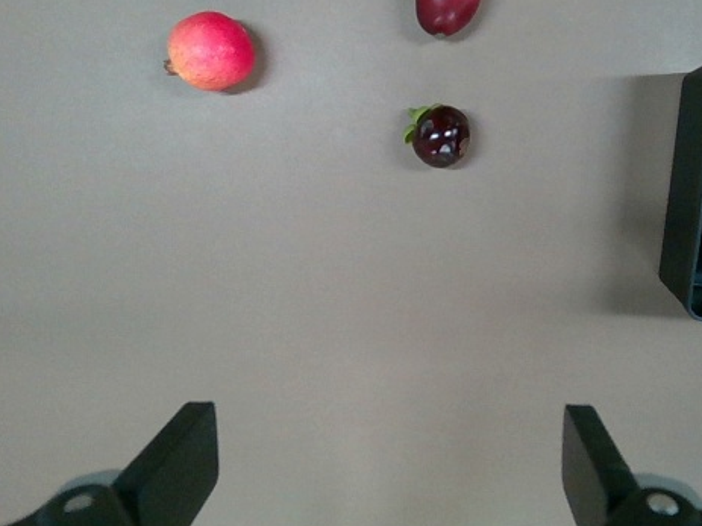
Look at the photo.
Shift the hand to face the small dark purple fruit: how much over and up or down? [cm] Format: JSON Positive means right and down.

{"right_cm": 2.0, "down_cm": -10.2}

Teleop check — nudging the hand 70 cm forward, would it still be short of the small dark purple fruit? Format: JSON

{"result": false}

